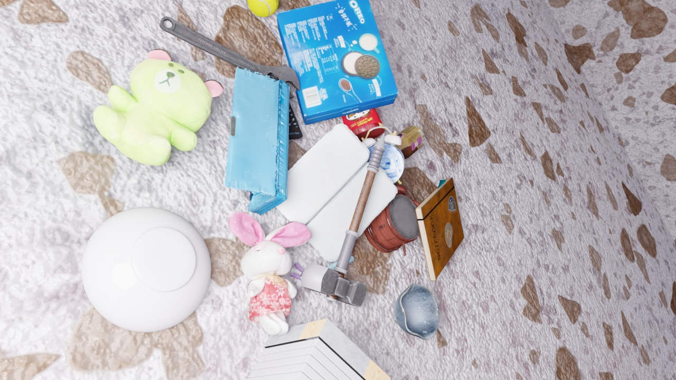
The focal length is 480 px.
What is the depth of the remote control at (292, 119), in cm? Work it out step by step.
Edge pixels: (274, 74), (295, 139)
Real size across the line of sight ≈ 13.3 cm
Size in pixels = √((295 - 274)² + (139 - 74)²) = 68 px
Distance from the camera = focal length × real size / size in pixels = 480 × 13.3 / 68 = 93.9 cm
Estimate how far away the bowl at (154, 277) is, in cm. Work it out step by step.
Edge pixels: (81, 269), (211, 269)
Real size across the line of sight ≈ 17.8 cm
Size in pixels = 211 - 81 = 130 px
Distance from the camera = focal length × real size / size in pixels = 480 × 17.8 / 130 = 65.7 cm
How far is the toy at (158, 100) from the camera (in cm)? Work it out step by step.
Edge pixels: (183, 65), (128, 157)
Real size across the line of sight ≈ 16.2 cm
Size in pixels = √((183 - 128)² + (157 - 65)²) = 107 px
Distance from the camera = focal length × real size / size in pixels = 480 × 16.2 / 107 = 72.7 cm
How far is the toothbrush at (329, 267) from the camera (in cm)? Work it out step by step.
Edge pixels: (298, 270), (354, 259)
Real size across the line of sight ≈ 10.4 cm
Size in pixels = √((354 - 298)² + (270 - 259)²) = 57 px
Distance from the camera = focal length × real size / size in pixels = 480 × 10.4 / 57 = 87.6 cm
